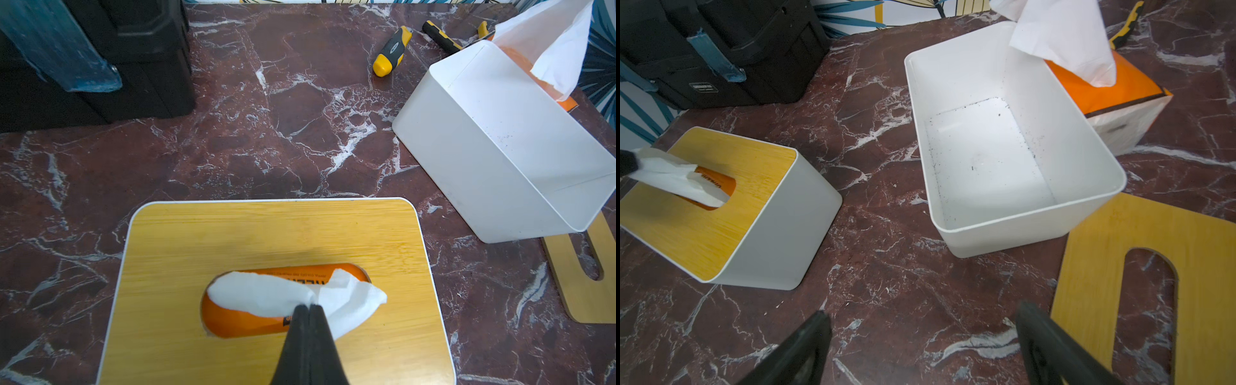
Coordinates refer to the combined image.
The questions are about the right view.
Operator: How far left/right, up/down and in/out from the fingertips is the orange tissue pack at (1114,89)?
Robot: right: 6.5 inches, up: 3.0 inches and forward: 5.6 inches
